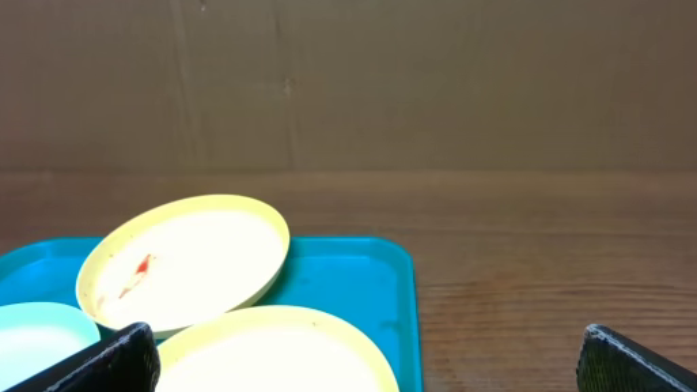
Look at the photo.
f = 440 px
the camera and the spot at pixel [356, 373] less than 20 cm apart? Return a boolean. False
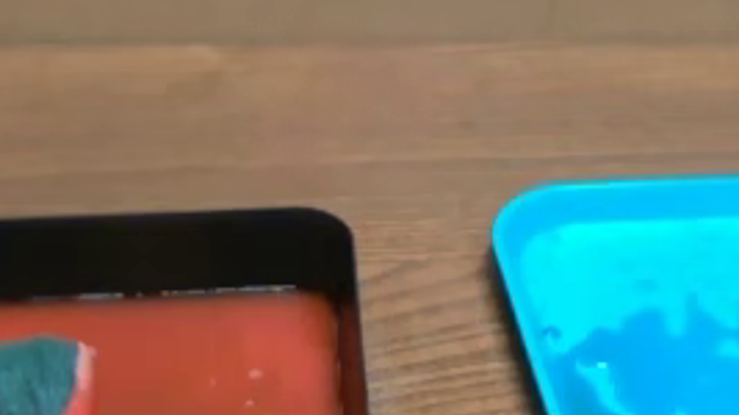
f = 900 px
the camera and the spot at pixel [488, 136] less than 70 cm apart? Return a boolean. True
